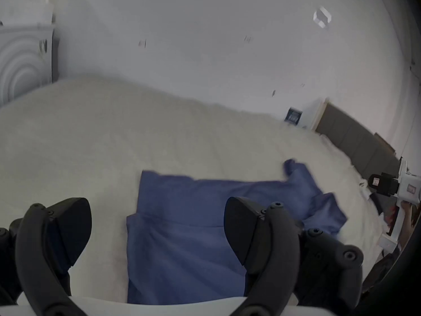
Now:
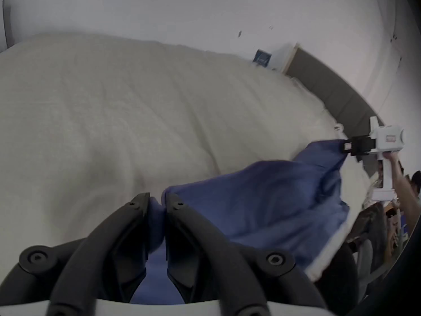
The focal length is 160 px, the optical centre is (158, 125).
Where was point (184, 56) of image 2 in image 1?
[221, 119]
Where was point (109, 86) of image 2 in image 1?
[155, 151]
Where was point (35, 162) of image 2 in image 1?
hidden
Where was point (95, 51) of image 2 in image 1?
[140, 107]
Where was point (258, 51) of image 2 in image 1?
[290, 109]
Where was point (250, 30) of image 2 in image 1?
[283, 88]
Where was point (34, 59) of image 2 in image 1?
[81, 103]
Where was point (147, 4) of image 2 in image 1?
[189, 62]
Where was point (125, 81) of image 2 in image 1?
[169, 147]
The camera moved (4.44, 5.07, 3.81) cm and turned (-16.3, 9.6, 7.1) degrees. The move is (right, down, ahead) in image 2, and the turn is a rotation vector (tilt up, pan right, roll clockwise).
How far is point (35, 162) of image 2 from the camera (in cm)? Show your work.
Same point in image 1: hidden, so can't triangulate
Estimated depth ~ 19.8 cm
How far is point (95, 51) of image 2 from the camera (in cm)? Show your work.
Same point in image 1: (140, 107)
Lens distortion: too large to triangulate
Estimated depth ~ 54.6 cm
